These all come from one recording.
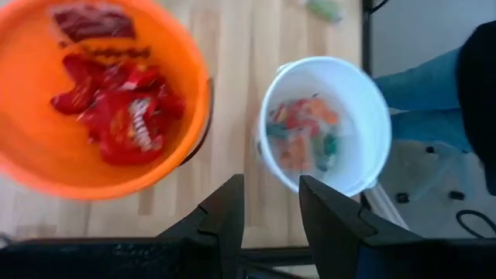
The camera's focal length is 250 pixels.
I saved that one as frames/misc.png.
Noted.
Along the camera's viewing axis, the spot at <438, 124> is 772mm out.
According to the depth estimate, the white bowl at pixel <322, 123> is 310mm from the camera.
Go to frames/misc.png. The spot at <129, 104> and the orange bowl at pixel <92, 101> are 39mm apart.
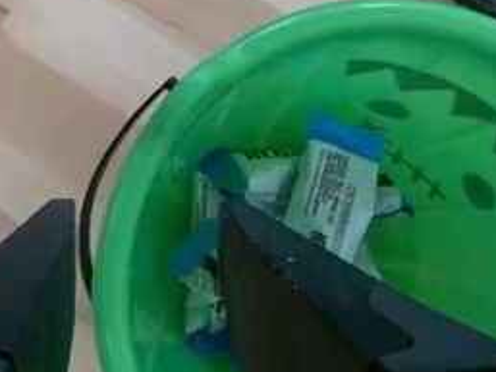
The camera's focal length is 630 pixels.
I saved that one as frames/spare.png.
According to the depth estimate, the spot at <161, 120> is 172mm from the camera.
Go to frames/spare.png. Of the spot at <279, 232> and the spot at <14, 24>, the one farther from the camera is the spot at <14, 24>.
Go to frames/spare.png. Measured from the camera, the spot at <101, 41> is 303mm away.
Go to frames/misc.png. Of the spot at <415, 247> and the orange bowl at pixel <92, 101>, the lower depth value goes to the spot at <415, 247>.
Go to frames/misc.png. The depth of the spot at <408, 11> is 1517mm.
